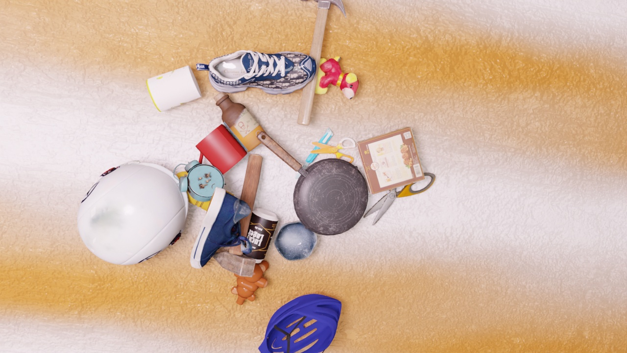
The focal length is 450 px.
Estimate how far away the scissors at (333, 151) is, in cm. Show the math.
Opposite edges: (311, 151), (353, 161)
Actual size across the view ≈ 11.3 cm
Apparent size = √((353 − 311)² + (161 − 151)²) = 43 px
Depth = focal length × actual size ÷ apparent size = 450 × 11.3 ÷ 43 = 118.3 cm
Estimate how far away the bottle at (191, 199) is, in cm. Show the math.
Opposite edges: (176, 173), (207, 210)
Actual size across the view ≈ 12.1 cm
Apparent size = √((207 − 176)² + (210 − 173)²) = 48 px
Depth = focal length × actual size ÷ apparent size = 450 × 12.1 ÷ 48 = 113.4 cm
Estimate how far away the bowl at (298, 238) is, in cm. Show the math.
Opposite edges: (274, 241), (316, 241)
Actual size across the view ≈ 11.2 cm
Apparent size = 316 − 274 = 42 px
Depth = focal length × actual size ÷ apparent size = 450 × 11.2 ÷ 42 = 120.0 cm
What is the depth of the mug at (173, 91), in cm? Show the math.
Opposite edges: (150, 97), (196, 80)
Actual size across the view ≈ 11.7 cm
Apparent size = √((196 − 150)² + (97 − 80)²) = 49 px
Depth = focal length × actual size ÷ apparent size = 450 × 11.7 ÷ 49 = 107.4 cm
